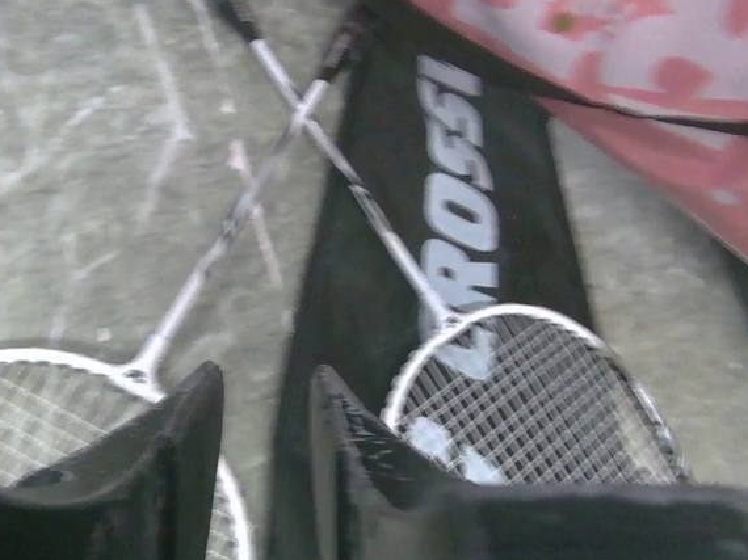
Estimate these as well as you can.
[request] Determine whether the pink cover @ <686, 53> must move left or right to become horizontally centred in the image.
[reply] Left.
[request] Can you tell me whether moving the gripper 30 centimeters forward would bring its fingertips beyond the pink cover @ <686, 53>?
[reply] Yes.
